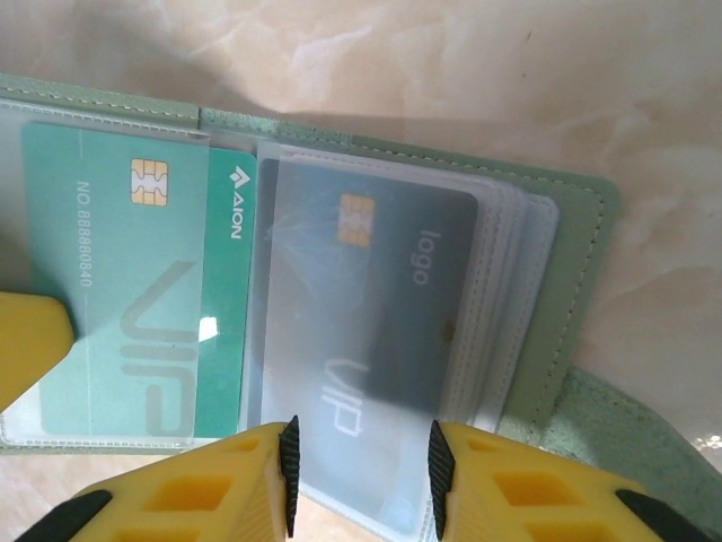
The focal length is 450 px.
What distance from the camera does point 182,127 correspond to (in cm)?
10.9

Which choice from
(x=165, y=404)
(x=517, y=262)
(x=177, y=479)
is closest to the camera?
(x=177, y=479)

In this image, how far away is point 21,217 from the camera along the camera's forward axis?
10.8cm

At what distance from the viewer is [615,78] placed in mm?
84

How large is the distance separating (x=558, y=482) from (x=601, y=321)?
4.0cm

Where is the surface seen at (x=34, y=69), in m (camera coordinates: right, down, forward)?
(-0.109, -0.069, 0.147)

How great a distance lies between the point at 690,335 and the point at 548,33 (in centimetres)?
6.7

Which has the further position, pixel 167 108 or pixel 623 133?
pixel 167 108

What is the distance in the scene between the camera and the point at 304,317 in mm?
111

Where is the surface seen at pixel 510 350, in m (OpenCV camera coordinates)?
(0.034, 0.017, 0.101)

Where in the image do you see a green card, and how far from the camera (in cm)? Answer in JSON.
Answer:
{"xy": [114, 294], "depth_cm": 11.7}

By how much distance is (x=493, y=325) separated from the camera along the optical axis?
3.91 inches

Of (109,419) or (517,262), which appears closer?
(517,262)

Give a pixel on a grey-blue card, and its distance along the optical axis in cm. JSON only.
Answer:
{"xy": [395, 294], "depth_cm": 10.0}

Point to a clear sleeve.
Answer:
(513, 294)

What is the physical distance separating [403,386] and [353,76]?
74 mm

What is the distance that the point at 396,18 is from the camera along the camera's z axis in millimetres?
97

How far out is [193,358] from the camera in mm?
124

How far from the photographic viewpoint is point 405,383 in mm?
105

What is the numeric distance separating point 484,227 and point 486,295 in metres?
0.015
